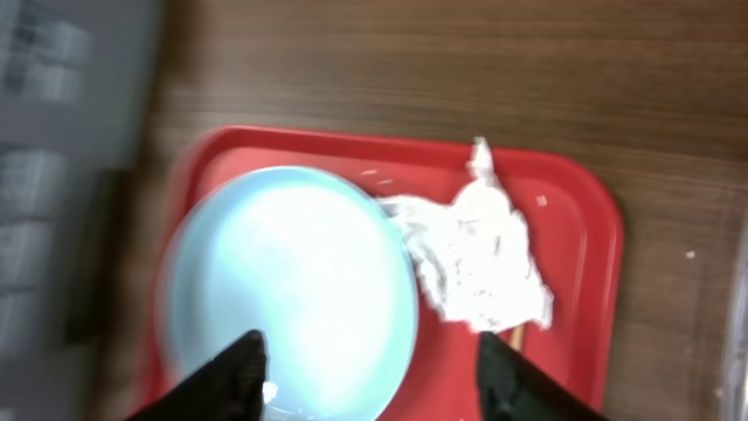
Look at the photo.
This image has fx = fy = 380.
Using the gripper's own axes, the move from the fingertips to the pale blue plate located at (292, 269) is 57 mm to the left, 81 mm down and 157 mm forward.
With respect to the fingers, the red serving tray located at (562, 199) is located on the right.
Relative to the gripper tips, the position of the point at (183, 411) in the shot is lower.
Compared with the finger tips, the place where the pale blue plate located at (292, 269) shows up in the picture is higher.
